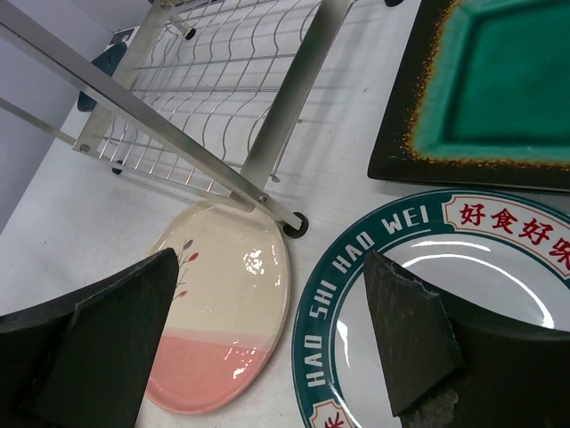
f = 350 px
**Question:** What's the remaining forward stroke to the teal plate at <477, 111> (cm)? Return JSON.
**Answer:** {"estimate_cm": 14.0}

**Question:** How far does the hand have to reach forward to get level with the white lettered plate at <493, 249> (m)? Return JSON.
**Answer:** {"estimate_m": 0.041}

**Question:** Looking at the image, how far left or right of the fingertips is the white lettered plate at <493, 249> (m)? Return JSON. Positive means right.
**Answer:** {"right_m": 0.136}

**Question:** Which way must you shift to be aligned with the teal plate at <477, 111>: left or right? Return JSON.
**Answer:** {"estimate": "right"}

